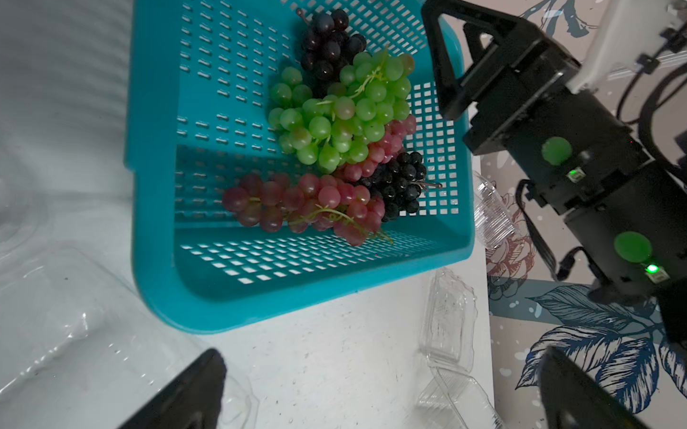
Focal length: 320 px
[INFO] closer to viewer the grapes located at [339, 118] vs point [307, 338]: The grapes located at [339, 118]
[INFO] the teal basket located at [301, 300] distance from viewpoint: 18.0 cm
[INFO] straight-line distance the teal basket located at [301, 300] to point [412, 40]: 31.5 cm
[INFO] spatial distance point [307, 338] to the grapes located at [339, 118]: 19.6 cm
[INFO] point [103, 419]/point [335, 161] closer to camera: Point [103, 419]
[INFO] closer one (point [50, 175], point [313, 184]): Point [50, 175]
